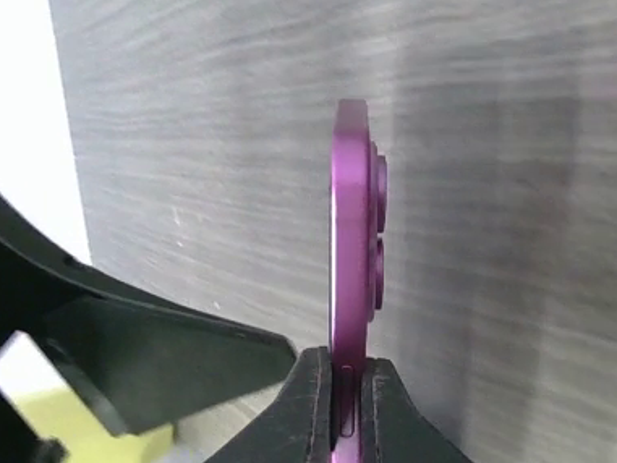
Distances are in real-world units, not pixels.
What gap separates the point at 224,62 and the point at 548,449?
22.3 cm

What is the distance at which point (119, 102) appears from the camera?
1.500ft

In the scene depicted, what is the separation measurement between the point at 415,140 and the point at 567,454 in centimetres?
10.5

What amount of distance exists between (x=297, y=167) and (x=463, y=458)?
193 millimetres

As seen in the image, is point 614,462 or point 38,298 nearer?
point 614,462

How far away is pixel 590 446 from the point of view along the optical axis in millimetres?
159

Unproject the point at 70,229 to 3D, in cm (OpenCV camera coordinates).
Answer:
(-23.7, -0.1, 65.8)

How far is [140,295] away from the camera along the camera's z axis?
8.32 inches

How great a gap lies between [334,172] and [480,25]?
3.24 inches

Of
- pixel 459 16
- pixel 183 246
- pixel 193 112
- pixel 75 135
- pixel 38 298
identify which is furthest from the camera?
pixel 75 135

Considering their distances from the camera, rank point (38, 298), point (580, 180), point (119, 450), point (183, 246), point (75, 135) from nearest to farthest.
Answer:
point (580, 180) → point (38, 298) → point (183, 246) → point (119, 450) → point (75, 135)

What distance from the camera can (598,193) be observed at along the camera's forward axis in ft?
0.49

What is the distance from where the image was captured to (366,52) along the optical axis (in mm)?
217

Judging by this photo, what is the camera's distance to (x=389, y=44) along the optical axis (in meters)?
0.21

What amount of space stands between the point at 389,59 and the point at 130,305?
0.11 meters

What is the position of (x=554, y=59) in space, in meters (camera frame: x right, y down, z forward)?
(0.060, -0.042, 0.155)

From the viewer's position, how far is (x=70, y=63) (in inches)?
21.60

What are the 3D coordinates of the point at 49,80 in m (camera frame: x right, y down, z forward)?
(-0.242, -0.140, 0.630)

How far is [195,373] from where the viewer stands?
0.21 metres

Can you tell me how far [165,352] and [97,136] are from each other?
34.7cm

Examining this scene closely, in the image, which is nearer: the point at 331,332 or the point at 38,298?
the point at 331,332

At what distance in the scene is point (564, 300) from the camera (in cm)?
16.1

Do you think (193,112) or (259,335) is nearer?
(259,335)
